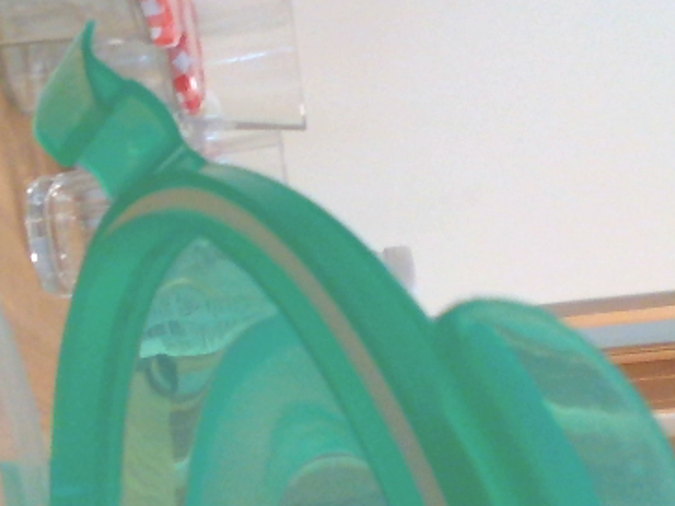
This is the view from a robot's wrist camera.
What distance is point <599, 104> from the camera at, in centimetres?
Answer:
86.7 centimetres
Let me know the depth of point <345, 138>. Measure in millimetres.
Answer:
878 millimetres
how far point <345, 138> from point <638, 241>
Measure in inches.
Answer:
11.9 inches
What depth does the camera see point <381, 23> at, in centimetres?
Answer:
78.0 centimetres
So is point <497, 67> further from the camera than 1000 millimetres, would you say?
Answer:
no
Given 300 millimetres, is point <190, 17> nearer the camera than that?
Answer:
no
